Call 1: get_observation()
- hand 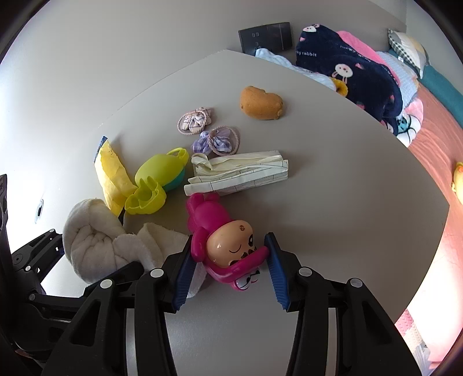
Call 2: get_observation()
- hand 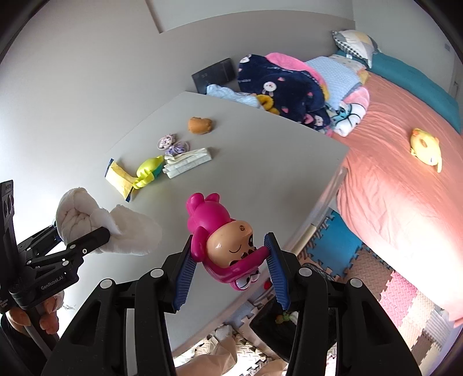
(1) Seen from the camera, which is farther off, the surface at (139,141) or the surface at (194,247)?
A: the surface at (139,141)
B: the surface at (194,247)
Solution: A
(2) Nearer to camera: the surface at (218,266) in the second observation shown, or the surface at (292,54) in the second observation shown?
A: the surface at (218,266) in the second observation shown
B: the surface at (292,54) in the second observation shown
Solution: A
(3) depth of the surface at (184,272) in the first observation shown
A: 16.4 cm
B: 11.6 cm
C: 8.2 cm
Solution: C
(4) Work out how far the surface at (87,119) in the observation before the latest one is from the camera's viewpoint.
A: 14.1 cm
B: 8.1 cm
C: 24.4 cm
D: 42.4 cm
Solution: C
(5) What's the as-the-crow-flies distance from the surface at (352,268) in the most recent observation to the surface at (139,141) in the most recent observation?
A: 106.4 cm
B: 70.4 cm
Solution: A
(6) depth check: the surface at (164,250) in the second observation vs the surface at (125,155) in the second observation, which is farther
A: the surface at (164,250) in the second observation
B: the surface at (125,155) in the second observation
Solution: B
